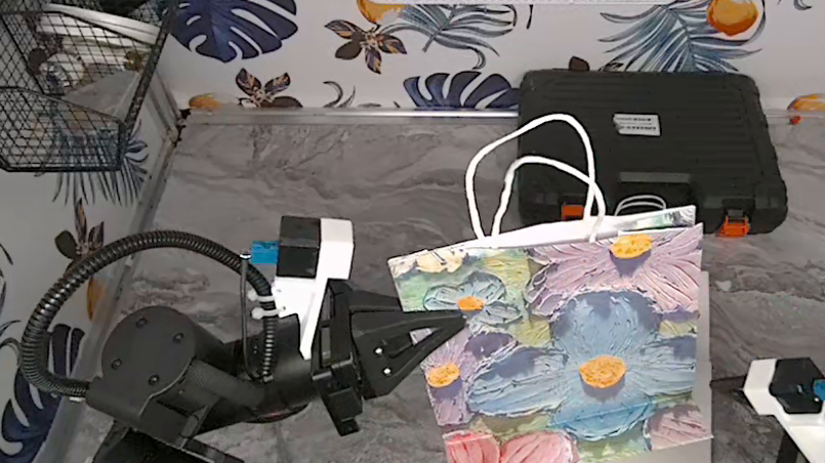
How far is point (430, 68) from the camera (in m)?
1.22
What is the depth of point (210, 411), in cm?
49.6
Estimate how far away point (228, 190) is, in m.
1.15
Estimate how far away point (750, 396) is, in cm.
66.7
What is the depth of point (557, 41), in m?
1.18
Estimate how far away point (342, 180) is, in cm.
115.7
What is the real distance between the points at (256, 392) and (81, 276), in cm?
16.2
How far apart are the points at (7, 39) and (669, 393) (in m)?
0.75
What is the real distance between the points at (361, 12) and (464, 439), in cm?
71.2
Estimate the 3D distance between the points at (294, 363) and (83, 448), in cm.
56.0
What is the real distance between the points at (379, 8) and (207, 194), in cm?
38.0
